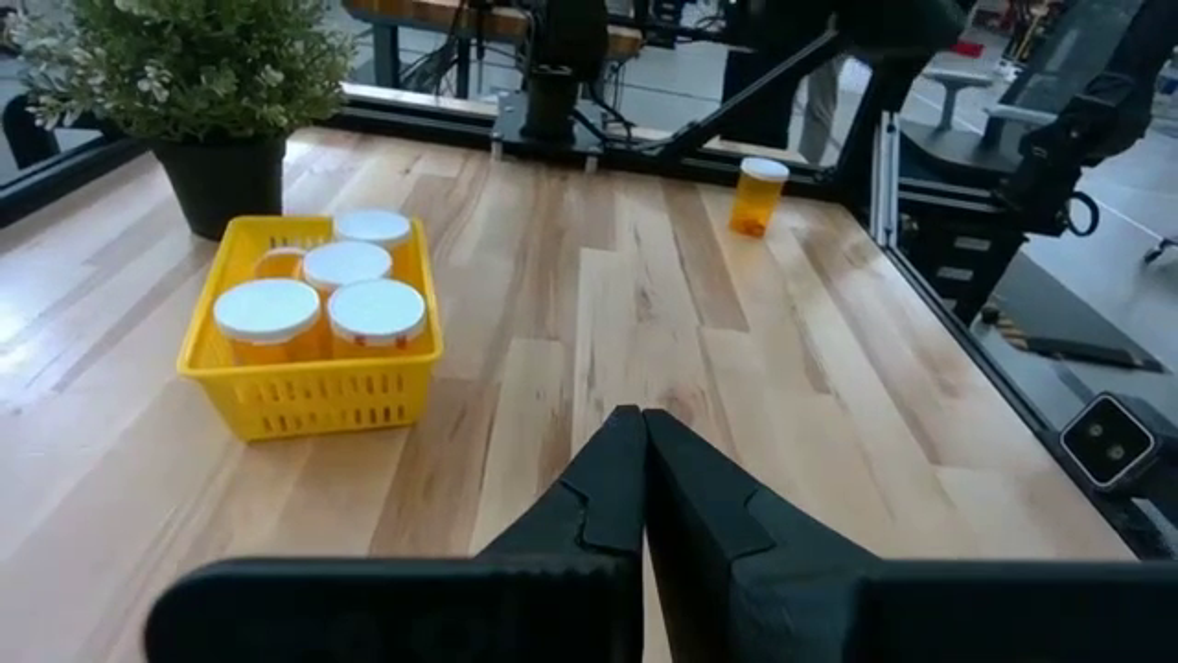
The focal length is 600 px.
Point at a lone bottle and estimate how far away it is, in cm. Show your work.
Location: (759, 194)
Opposite edges: (743, 234), (768, 159)
Size in pixels = sqrt((768 - 743)**2 + (234 - 159)**2) = 79 px
Actual size ~ 7.6 cm
Depth = focal length * actual size / size in pixels = 600 * 7.6 / 79 = 57.7 cm
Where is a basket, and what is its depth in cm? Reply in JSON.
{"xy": [313, 350], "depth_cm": 28.9}
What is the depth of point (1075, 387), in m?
2.144
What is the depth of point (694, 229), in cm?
59.1
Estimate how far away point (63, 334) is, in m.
0.340
